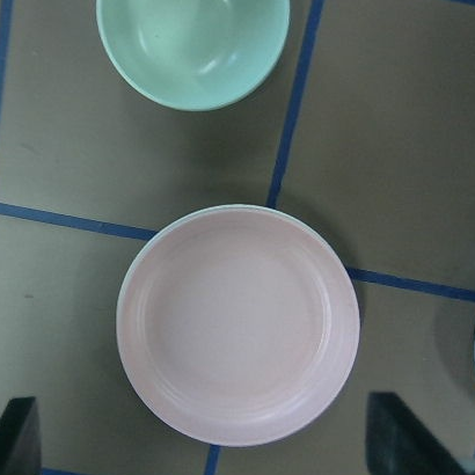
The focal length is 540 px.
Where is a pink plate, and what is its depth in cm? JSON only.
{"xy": [240, 320], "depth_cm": 47.8}
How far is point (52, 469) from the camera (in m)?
0.51
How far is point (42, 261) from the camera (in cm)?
47.3
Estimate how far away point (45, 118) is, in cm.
45.4
